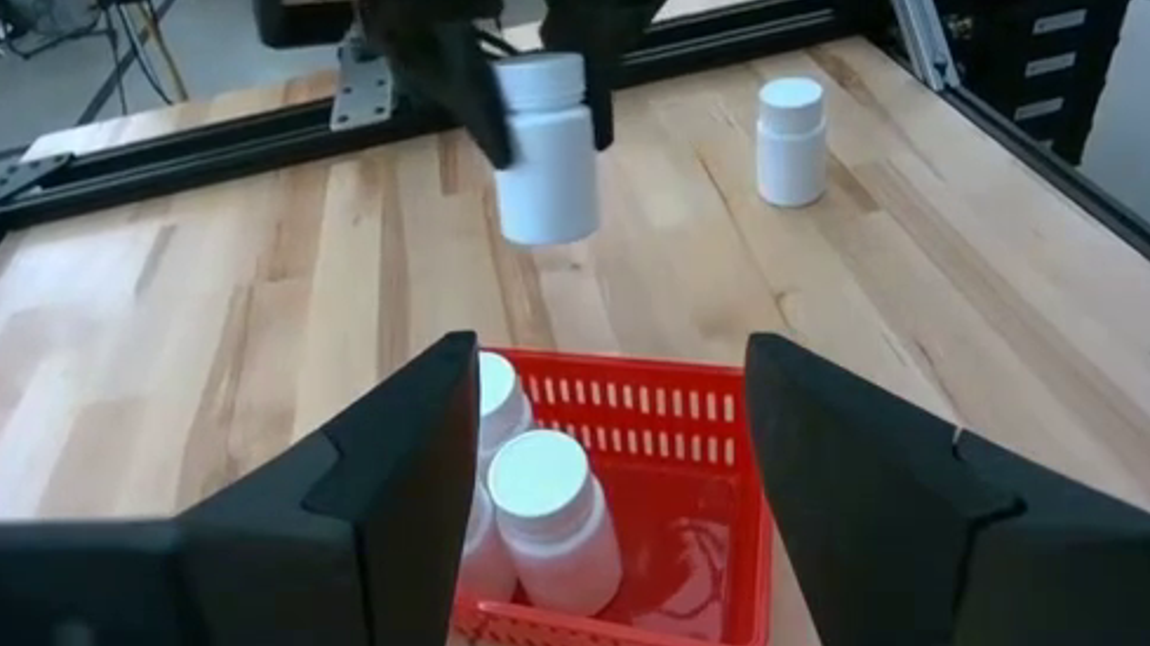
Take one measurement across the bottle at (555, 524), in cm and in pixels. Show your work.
Real size: about 4.2 cm
Endpoints: (503, 542), (608, 507)
Apparent size = sqrt((608 - 503)^2 + (542 - 507)^2) = 111 px
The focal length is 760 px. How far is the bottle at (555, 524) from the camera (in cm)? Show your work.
Depth = focal length * real size / apparent size = 760 * 4.2 / 111 = 28.8 cm
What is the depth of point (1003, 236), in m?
0.489
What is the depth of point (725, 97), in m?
0.699
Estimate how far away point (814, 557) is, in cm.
8.5
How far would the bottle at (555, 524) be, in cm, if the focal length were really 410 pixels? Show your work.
Depth = focal length * real size / apparent size = 410 * 4.2 / 111 = 15.5 cm
